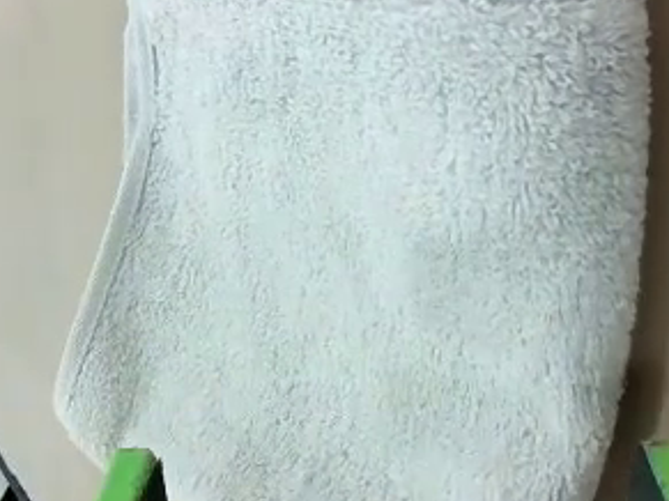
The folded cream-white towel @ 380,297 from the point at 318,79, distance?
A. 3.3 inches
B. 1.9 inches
B
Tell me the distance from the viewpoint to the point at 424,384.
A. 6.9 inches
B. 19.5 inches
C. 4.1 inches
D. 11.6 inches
A
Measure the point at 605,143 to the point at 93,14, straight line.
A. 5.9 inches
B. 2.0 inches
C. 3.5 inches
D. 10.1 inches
D
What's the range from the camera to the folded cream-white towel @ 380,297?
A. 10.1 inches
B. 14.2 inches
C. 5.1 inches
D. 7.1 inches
D
